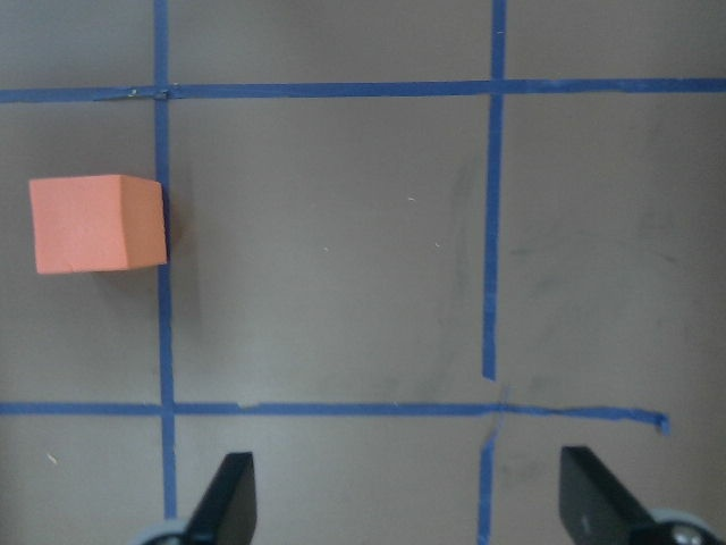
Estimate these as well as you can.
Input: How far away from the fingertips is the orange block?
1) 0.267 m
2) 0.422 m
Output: 1
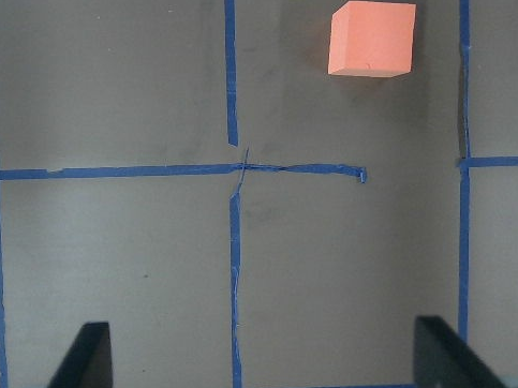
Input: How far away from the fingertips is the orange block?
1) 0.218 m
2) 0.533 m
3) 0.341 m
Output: 3
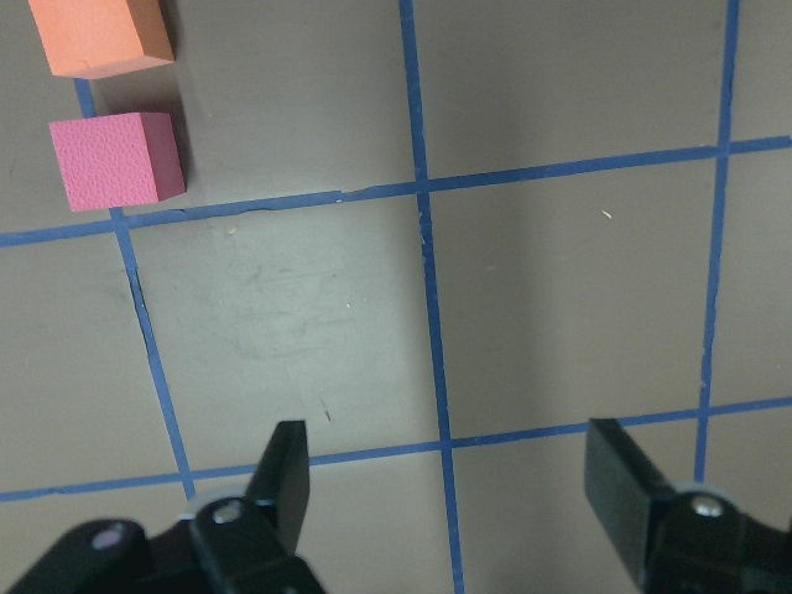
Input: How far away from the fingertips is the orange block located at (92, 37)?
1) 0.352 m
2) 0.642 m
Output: 1
